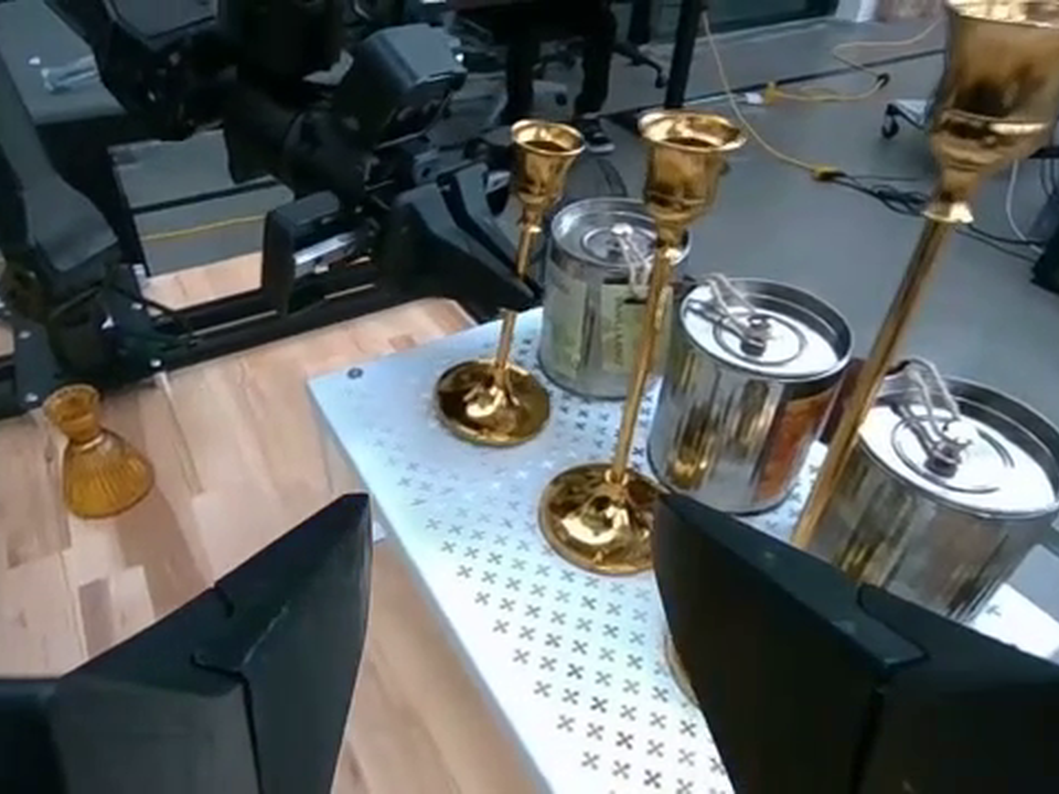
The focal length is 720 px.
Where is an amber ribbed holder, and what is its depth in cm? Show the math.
Pixel: (107, 473)
Edge pixels: (86, 386), (114, 513)
Size in pixels = sqrt((114 - 86)^2 + (513 - 386)^2) = 130 px
Physical size ≈ 10.0 cm
Depth = focal length * physical size / size in pixels = 720 * 10.0 / 130 = 55.4 cm
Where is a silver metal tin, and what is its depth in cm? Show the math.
Pixel: (749, 382)
Edge pixels: (667, 364), (822, 422)
Size in pixels = sqrt((822 - 667)^2 + (422 - 364)^2) = 165 px
Physical size ≈ 7.1 cm
Depth = focal length * physical size / size in pixels = 720 * 7.1 / 165 = 31.0 cm
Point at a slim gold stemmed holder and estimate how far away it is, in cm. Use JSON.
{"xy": [598, 497], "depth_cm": 33.9}
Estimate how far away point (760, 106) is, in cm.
365.8
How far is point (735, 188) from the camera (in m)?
2.93
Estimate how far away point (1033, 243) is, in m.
2.68
